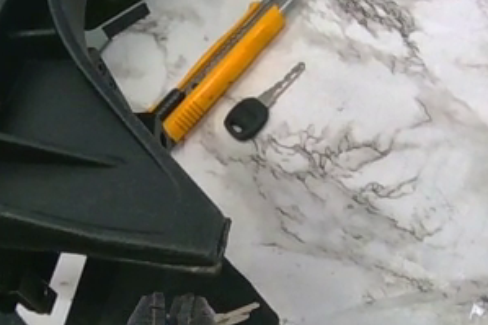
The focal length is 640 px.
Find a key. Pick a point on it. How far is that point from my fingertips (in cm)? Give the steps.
Where the fingertips would meet: pixel (180, 314), depth ≈ 14.9 cm
Key: pixel (250, 115), depth ≈ 40.7 cm
Ahead = object depth - fingertip depth = 40.7 - 14.9 = 25.8 cm
Right of the fingertips ≈ 3.4 cm
Down from the fingertips ≈ -9.2 cm
Straight-line distance = sqrt(ahead^2 + right^2 + down^2) = sqrt(25.8^2 + 3.4^2 + (-9.2)^2) = 27.6 cm
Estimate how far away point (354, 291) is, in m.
0.33
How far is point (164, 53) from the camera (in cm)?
47.8
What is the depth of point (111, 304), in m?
0.22
